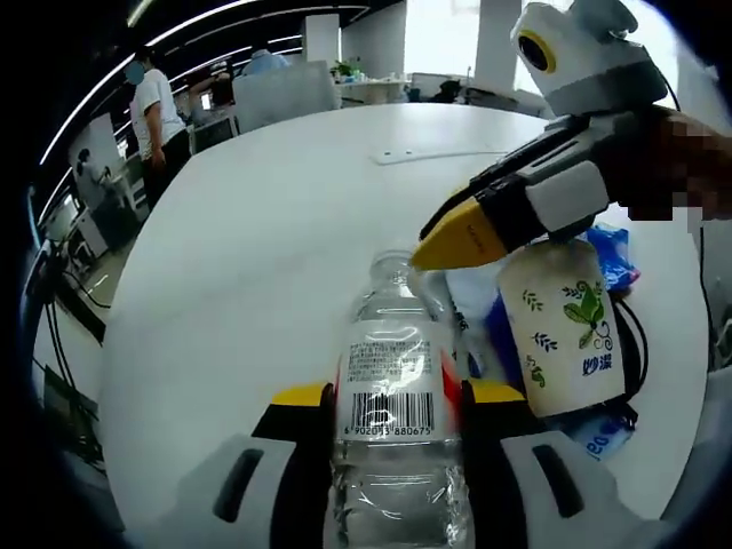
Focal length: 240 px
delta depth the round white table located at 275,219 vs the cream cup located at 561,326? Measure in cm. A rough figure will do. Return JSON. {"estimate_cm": 16}
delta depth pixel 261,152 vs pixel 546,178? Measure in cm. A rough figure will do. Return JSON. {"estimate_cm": 34}
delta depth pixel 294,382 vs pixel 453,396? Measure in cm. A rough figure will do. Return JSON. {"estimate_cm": 5}
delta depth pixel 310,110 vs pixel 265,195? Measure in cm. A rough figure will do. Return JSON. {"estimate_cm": 56}
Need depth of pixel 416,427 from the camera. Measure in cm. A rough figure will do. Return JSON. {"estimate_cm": 7}
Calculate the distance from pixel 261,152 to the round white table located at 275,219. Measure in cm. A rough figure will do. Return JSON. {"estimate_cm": 31}
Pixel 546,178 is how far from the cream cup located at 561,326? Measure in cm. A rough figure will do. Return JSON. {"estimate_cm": 6}
